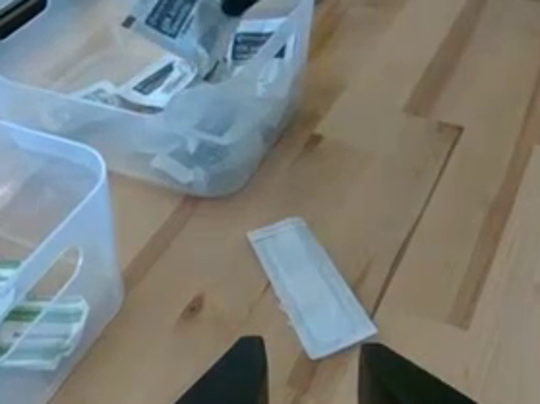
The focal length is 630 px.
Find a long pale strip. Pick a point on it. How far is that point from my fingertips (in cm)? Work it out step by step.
Where the fingertips would meet: at (319, 368), depth ≈ 11.0 cm
Long pale strip: at (330, 321), depth ≈ 30.6 cm
Ahead = object depth - fingertip depth = 30.6 - 11.0 = 19.6 cm
Right of the fingertips ≈ 2.3 cm
Down from the fingertips ≈ 1.2 cm
Total distance = √(ahead² + right² + down²) = √(19.6² + 2.3² + 1.2²) = 19.8 cm
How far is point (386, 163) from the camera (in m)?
0.383
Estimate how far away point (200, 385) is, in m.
0.087
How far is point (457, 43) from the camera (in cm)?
46.8
